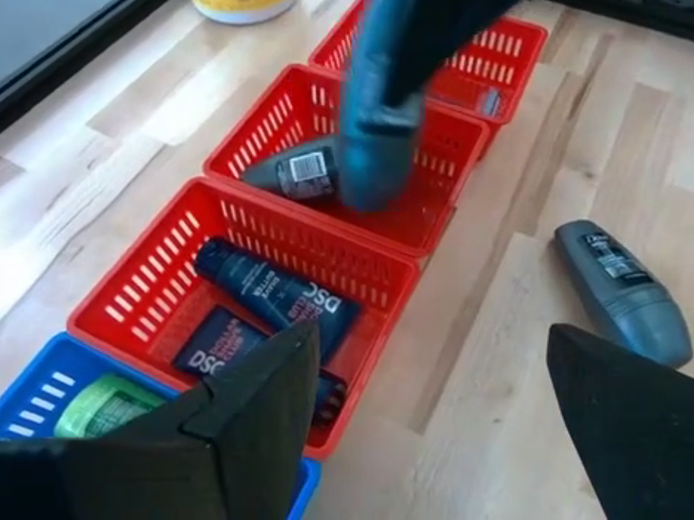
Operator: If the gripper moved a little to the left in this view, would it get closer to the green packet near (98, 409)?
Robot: Yes.
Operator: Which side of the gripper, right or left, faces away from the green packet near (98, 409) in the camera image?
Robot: Right.
